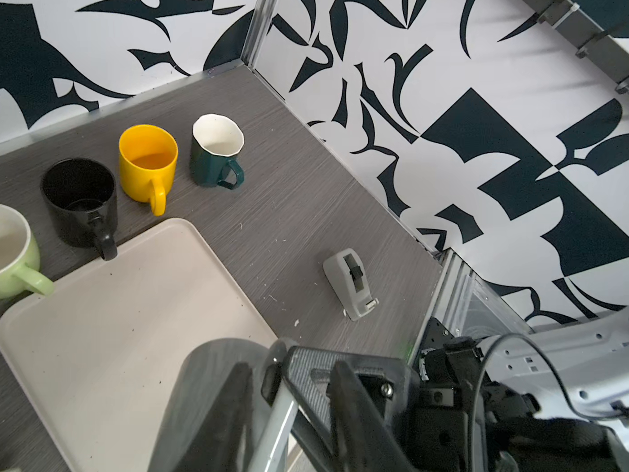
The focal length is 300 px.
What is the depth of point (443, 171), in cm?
69.7
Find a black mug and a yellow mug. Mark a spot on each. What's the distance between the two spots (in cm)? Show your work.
Black mug: pixel (78, 183), depth ≈ 42.2 cm
Yellow mug: pixel (147, 144), depth ≈ 48.5 cm
Gap in the image plane ≈ 9.3 cm
Depth gap = 48.5 − 42.2 = 6.3 cm
Distance = √(gap in the image plane² + depth gap²) = √(9.3² + 6.3²) = 11.2 cm
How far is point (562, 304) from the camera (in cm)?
69.1
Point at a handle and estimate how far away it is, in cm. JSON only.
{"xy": [40, 284], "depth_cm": 32.8}
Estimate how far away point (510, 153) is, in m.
0.603
